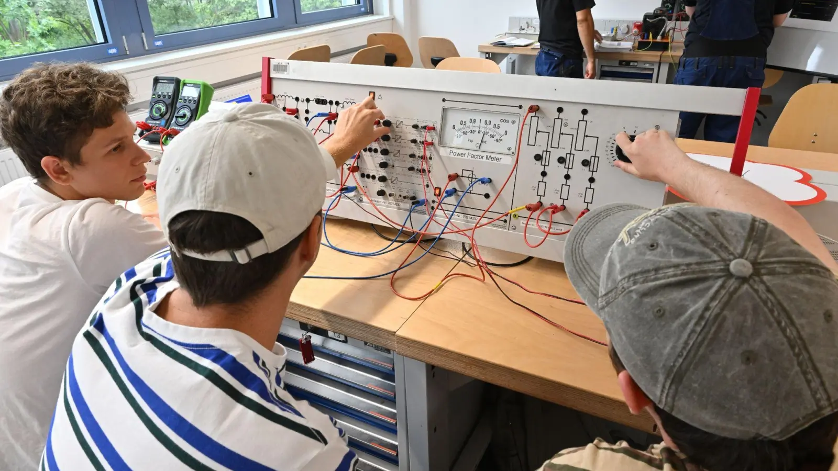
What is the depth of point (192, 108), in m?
1.682
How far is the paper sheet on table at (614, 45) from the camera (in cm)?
374.0
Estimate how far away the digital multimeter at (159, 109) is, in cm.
171.6
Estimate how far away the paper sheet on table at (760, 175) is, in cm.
132.9
